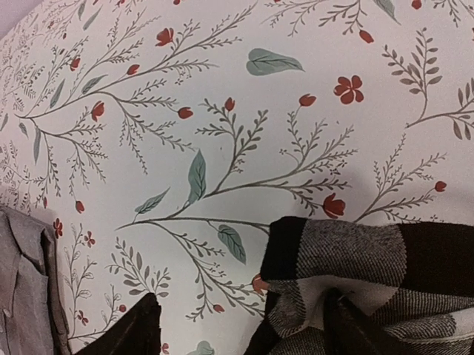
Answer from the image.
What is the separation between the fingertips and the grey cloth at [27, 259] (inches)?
approx. 8 inches

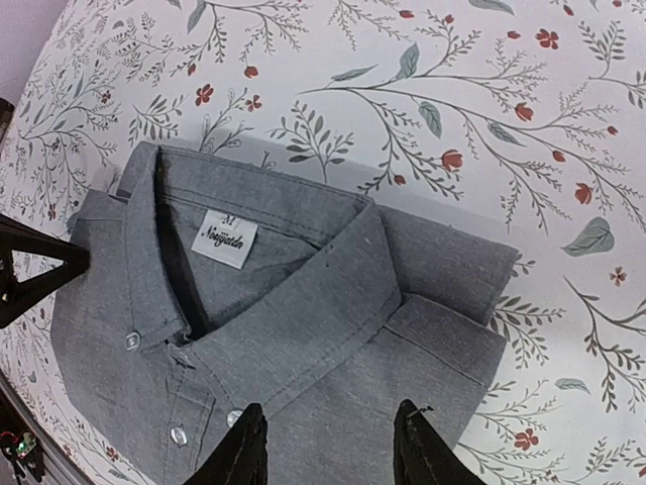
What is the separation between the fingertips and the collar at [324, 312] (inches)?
approx. 2 inches

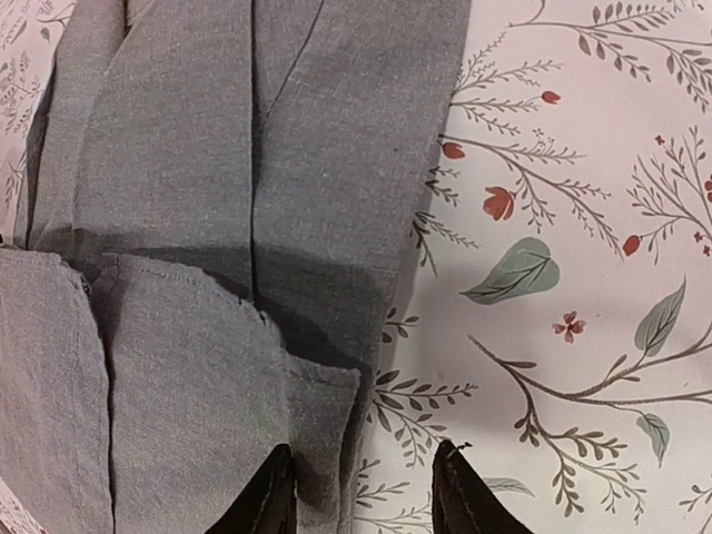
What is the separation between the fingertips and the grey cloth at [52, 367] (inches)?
approx. 6 inches

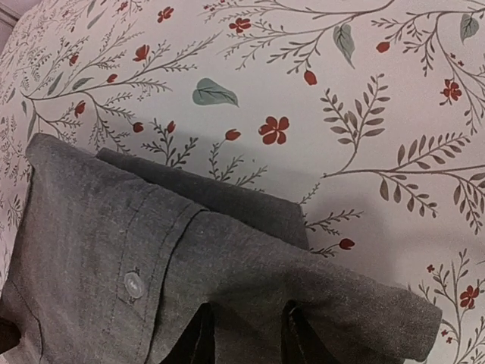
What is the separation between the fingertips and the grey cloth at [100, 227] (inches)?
approx. 3 inches

